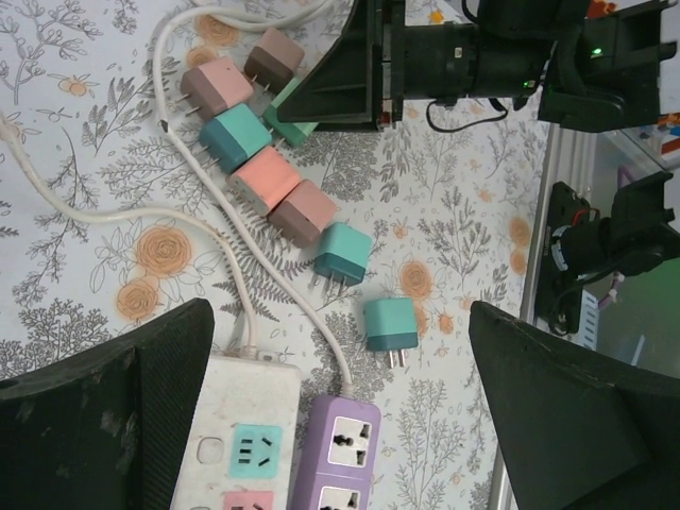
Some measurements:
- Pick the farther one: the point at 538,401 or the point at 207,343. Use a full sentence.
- Checking the point at 538,401 against the point at 207,343, the farther from the camera turns out to be the point at 207,343.
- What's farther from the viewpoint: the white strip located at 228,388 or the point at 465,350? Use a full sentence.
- Of the white strip located at 228,388 and the point at 465,350, the more remote from the camera is the point at 465,350.
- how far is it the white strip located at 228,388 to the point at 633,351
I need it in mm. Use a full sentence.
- Measured point to point, the white strip located at 228,388 and the point at 633,351 are 563 millimetres apart.
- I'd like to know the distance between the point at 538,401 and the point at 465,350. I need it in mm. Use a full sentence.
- Measured point to point, the point at 538,401 and the point at 465,350 are 354 millimetres apart.
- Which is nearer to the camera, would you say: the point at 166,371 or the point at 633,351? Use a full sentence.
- Comparing how far the point at 166,371 and the point at 633,351 are from the camera, the nearer is the point at 166,371.
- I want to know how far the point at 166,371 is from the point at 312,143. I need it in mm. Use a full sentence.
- The distance separating the point at 166,371 and the point at 312,143 is roughly 323 millimetres.
